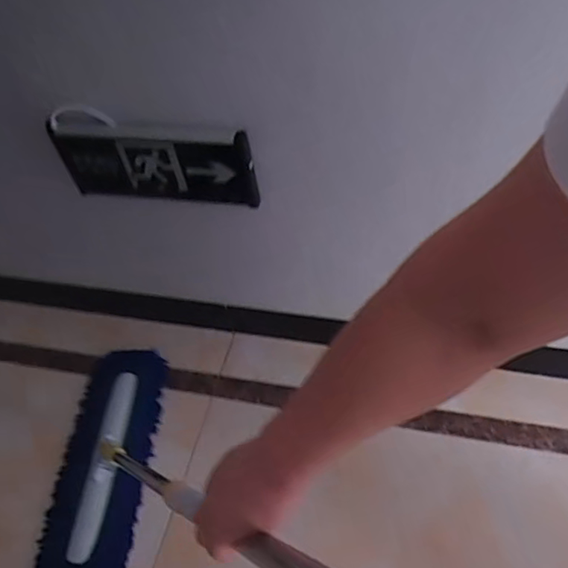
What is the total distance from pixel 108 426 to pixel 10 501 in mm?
205

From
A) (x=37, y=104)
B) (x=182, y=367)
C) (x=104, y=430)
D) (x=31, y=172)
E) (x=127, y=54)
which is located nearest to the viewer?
(x=127, y=54)

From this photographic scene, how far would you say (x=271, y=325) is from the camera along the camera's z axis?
1203mm

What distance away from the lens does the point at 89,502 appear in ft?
3.334

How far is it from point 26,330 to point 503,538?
108.8cm

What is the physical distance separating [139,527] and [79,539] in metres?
0.100

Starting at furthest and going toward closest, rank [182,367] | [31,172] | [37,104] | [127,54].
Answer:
[182,367] → [31,172] → [37,104] → [127,54]

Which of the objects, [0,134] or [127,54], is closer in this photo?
[127,54]

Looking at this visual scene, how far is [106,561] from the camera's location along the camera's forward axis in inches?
38.04

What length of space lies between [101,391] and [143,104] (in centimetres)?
61.9

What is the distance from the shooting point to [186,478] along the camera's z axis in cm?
107.3

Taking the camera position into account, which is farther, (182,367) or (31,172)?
(182,367)

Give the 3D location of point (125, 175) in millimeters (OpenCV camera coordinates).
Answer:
(-252, -173, 918)

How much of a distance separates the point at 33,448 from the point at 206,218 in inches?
21.85

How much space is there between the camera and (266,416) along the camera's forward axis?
1.135 meters

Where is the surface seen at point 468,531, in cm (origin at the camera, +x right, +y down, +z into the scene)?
(31.8, 42.7, 99.3)

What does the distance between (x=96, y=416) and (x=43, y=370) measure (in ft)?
0.551

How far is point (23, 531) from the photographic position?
1004 millimetres

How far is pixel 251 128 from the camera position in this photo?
0.813 m

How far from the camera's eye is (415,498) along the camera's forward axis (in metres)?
1.019

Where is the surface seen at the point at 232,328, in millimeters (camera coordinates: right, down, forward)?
(-110, 95, 1239)

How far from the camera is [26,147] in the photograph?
89.0cm

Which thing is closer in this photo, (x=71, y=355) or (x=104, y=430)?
(x=104, y=430)
